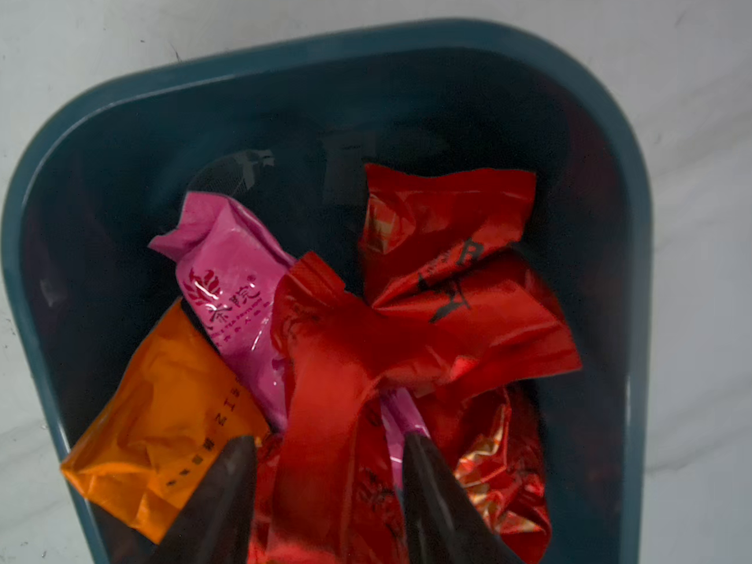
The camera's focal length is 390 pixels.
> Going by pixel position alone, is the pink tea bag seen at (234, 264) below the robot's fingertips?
no
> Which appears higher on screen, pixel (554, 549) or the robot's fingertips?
the robot's fingertips
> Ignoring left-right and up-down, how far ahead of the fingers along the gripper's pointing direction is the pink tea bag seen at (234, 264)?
2 inches
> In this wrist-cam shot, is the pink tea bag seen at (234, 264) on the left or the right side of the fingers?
left
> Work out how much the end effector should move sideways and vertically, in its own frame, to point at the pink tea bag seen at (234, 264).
left: 1 inch, up: 1 inch
